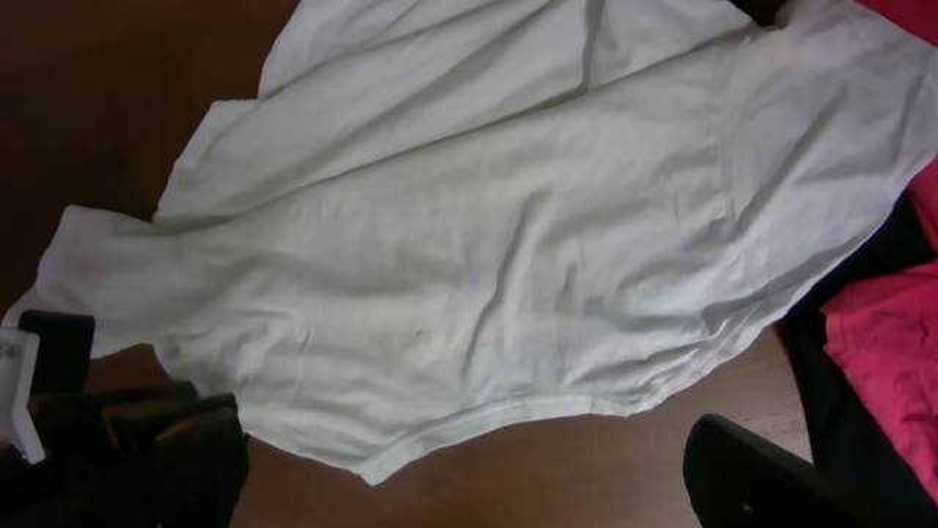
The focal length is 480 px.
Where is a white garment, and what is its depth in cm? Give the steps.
Location: (525, 195)
Endpoints: (53, 241), (862, 241)
Span in the image = 862 − 53 = 809 px
Real span ≈ 62.9 cm
Distance = focal length × real span / span in the image = 480 × 62.9 / 809 = 37.3 cm
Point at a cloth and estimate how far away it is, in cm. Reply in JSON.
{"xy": [858, 461], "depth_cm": 32.4}
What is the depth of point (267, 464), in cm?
36.3
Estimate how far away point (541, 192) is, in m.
0.372
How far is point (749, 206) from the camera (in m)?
0.346
